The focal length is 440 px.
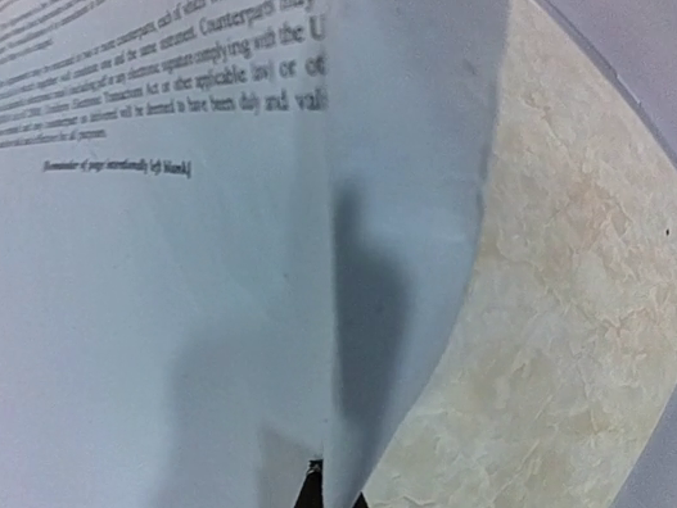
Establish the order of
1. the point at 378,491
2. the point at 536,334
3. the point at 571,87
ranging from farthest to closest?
1. the point at 571,87
2. the point at 536,334
3. the point at 378,491

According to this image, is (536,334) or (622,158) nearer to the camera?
(536,334)

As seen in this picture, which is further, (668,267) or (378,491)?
(668,267)

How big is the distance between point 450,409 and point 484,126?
0.759 ft

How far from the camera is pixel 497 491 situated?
0.302 meters

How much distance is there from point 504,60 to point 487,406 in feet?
0.980

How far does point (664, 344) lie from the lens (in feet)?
1.189

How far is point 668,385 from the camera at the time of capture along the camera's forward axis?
0.359 metres

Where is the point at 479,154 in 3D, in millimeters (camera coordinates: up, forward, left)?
(82, 342, -116)

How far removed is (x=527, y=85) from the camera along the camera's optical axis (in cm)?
35.9

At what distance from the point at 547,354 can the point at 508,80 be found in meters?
0.241

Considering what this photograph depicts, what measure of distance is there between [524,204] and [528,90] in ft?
0.371

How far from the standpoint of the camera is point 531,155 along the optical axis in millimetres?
348

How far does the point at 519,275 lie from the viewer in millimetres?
329

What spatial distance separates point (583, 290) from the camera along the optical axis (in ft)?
1.124

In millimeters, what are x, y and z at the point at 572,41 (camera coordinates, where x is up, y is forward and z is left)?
(228, 387, -252)

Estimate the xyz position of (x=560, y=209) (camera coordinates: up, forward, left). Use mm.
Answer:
(39, 347, -193)

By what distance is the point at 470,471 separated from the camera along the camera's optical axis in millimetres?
299

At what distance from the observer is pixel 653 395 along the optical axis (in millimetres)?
352

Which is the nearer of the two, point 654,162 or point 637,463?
point 637,463

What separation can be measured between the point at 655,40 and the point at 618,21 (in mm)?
46

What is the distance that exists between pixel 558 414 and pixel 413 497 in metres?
0.143

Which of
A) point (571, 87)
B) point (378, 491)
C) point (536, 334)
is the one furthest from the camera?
point (571, 87)
